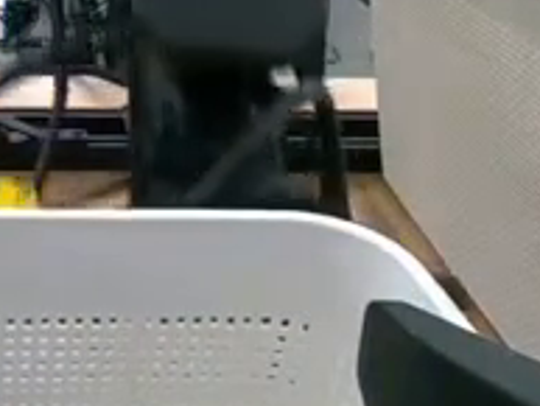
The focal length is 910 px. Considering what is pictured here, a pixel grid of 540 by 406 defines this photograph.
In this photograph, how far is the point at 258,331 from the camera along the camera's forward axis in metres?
0.225

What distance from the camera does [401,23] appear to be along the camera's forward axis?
617mm

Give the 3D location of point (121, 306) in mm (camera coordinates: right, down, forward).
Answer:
(-35, 24, 213)

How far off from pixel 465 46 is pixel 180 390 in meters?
0.355

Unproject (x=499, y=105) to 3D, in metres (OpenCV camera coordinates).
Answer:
(0.113, -0.051, 0.509)

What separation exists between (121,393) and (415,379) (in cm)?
13.6

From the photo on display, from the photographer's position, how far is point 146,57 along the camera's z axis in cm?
30.3

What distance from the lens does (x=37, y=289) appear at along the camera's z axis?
0.674 ft

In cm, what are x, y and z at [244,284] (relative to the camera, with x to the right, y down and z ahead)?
(-0.7, 1.9, 21.9)

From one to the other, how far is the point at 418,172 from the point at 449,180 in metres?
0.055

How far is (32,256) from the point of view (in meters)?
0.202

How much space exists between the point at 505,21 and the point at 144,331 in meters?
0.318

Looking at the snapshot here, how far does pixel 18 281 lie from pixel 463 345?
0.130 m

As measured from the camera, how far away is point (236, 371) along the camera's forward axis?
0.228 metres

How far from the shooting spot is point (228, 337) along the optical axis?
224 millimetres

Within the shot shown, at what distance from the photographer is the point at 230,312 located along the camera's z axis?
22.1 cm

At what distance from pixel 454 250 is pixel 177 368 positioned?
0.414 meters

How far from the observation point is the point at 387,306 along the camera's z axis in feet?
0.355
